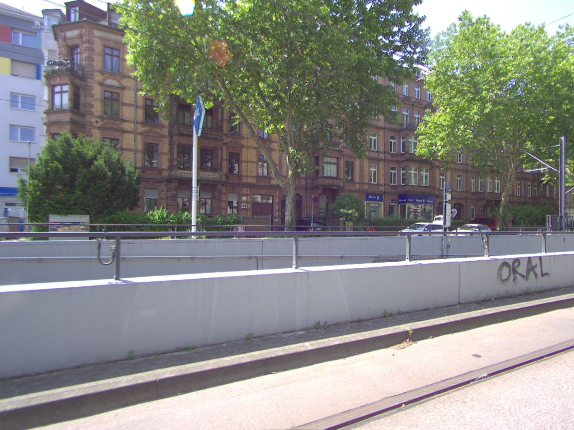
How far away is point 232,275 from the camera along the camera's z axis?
12.2 meters

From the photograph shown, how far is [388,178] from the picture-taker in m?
42.2

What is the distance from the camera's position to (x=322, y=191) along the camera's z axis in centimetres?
3770

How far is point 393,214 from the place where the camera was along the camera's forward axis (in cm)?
3465

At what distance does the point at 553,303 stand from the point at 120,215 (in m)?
23.0

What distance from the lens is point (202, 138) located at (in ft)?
100

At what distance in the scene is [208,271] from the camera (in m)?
11.8

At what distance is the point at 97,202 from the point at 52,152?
3688 mm

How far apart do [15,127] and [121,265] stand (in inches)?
1232

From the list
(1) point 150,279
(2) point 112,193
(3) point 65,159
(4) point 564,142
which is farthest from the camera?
(4) point 564,142

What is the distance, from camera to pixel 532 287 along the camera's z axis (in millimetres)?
6804

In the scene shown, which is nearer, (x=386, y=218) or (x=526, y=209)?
(x=386, y=218)

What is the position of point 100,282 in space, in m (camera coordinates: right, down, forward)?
(-5.35, 1.88, 10.36)

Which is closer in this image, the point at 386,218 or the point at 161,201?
the point at 161,201

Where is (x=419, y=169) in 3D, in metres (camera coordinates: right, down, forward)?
(17.05, -5.67, 44.85)

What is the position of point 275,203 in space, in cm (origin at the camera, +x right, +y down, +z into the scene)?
(-109, -112, 3514)

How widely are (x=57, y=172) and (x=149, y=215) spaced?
559 cm

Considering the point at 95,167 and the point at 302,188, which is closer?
the point at 95,167

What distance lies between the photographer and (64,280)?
32.6 feet

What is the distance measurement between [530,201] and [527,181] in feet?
10.6

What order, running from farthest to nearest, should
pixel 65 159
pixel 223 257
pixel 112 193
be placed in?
1. pixel 112 193
2. pixel 65 159
3. pixel 223 257

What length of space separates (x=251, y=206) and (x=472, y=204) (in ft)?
113

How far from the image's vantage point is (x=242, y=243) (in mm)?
12417
